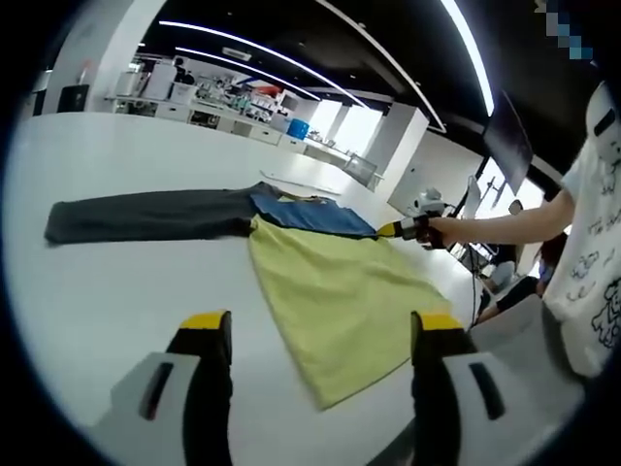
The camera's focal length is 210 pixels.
| range to the spot at pixel (300, 322) (m) | 0.19 |
| depth to the spot at pixel (243, 106) (m) | 4.85 |
| d_depth(the spot at pixel (244, 63), the spot at pixel (291, 249)) (m) | 4.28 |
| the spot at pixel (243, 106) → the spot at pixel (240, 293) length (m) | 6.22 |
| the spot at pixel (240, 293) depth (m) | 0.19 |
